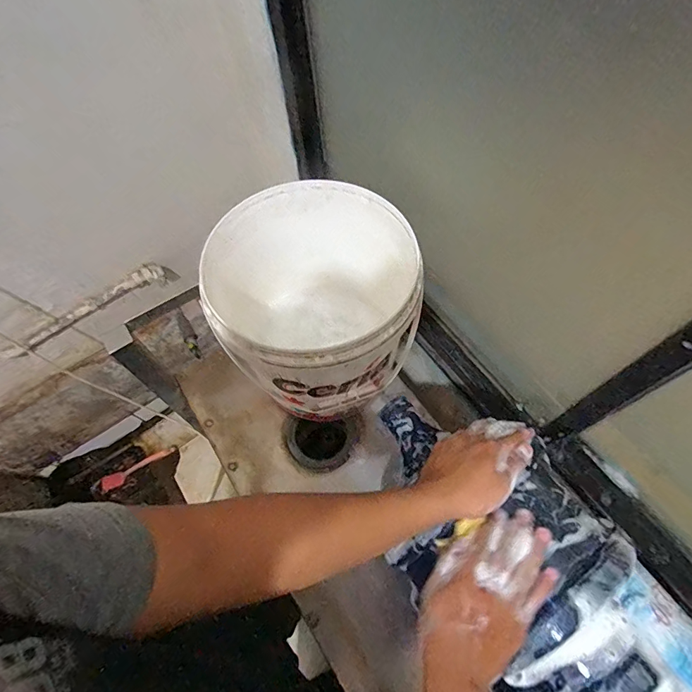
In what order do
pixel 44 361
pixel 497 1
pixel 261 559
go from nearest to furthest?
pixel 261 559 < pixel 497 1 < pixel 44 361

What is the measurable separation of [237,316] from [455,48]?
599mm

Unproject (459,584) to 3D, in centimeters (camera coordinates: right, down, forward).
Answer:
(11.4, 23.9, 41.6)

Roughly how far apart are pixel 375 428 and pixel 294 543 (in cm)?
41.0

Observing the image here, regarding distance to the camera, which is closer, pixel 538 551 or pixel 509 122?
pixel 538 551

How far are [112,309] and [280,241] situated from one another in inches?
23.93

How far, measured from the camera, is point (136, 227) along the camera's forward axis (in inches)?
39.45

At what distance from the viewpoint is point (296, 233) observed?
716 millimetres

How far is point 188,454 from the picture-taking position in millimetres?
1467

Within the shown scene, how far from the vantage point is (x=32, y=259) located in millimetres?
890

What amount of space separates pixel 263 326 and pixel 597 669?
2.201ft

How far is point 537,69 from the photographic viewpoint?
0.708 meters

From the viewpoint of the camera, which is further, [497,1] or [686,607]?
[497,1]

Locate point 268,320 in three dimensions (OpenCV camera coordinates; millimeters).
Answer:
(-150, -50, 807)

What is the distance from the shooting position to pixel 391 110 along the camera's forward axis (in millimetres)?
781

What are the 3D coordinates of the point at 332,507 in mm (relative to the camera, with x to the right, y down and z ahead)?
(-12, 154, 396)

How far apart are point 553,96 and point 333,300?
0.528 meters

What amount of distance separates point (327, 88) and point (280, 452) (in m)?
0.652

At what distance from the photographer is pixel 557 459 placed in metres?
0.687

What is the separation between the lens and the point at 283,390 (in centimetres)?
63.3

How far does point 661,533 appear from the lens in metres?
0.623

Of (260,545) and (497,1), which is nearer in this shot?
(260,545)

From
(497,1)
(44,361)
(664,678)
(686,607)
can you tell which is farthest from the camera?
(44,361)
